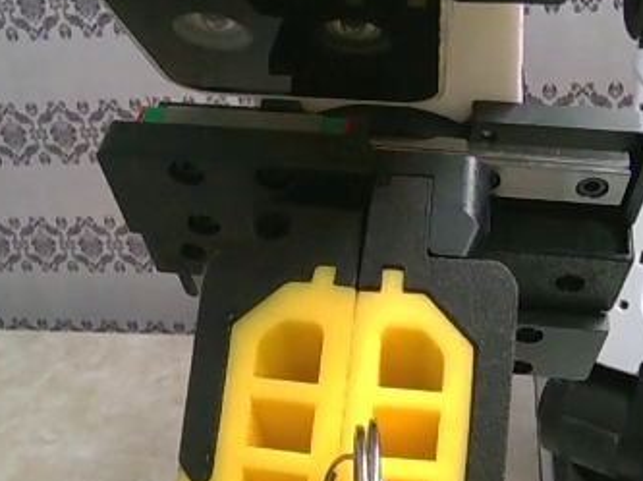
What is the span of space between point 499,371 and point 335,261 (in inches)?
1.27

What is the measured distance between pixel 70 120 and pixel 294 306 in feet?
2.482

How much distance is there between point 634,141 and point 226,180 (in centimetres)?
7.5

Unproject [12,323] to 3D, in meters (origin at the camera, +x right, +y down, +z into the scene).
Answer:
(-0.378, 0.102, 0.951)

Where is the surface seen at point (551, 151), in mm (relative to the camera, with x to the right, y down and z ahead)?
(43, -17, 140)

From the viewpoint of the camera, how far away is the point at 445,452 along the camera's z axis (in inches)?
4.46

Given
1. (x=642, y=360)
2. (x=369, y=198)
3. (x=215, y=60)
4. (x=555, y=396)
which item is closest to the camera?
(x=215, y=60)

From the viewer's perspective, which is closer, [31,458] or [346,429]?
[346,429]

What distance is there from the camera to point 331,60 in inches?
4.37

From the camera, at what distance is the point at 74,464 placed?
2.109 feet

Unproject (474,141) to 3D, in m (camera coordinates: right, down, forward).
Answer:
(0.029, -0.018, 0.142)

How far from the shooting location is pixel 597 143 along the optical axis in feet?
0.456

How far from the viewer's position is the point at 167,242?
0.155m

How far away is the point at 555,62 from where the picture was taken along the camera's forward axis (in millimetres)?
692

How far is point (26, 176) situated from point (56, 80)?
124mm

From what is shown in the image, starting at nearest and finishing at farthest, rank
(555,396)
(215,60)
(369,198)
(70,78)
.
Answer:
(215,60) → (369,198) → (555,396) → (70,78)

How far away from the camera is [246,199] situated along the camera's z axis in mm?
140

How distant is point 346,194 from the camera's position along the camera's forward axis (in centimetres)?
13.6

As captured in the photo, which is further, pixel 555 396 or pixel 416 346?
pixel 555 396

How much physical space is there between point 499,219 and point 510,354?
40 millimetres

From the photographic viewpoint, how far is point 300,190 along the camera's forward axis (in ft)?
0.450

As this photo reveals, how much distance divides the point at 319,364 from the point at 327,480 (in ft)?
0.073

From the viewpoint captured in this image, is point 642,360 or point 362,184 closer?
point 362,184
